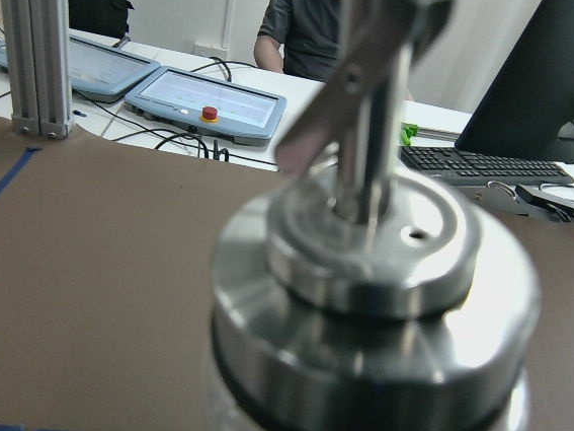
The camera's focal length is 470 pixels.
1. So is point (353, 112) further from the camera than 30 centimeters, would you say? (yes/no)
no
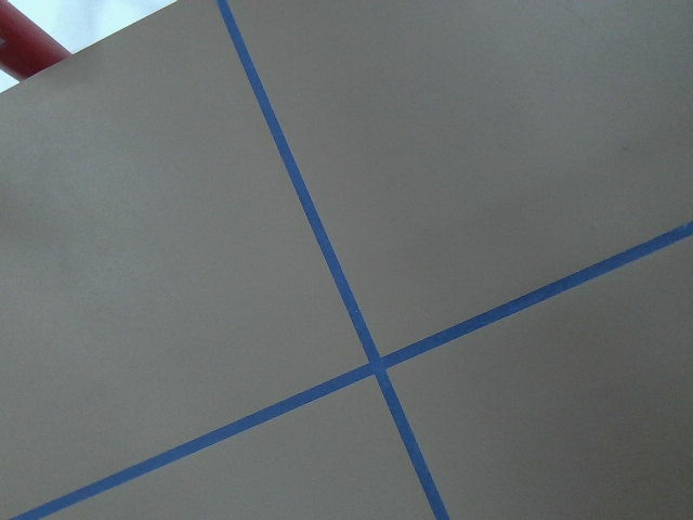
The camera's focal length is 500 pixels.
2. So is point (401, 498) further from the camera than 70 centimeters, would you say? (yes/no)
no
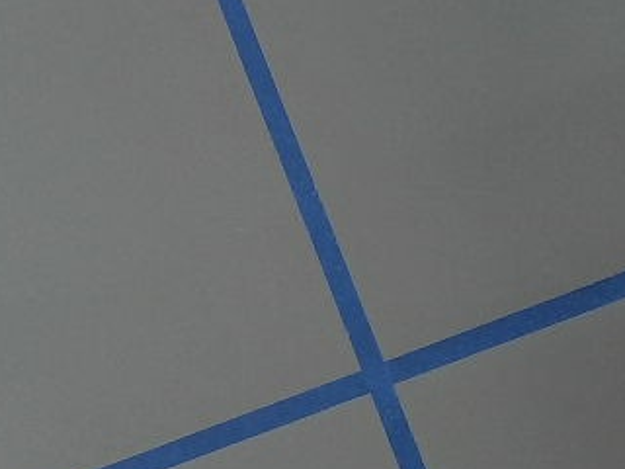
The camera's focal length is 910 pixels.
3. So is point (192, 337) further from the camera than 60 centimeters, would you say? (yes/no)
no
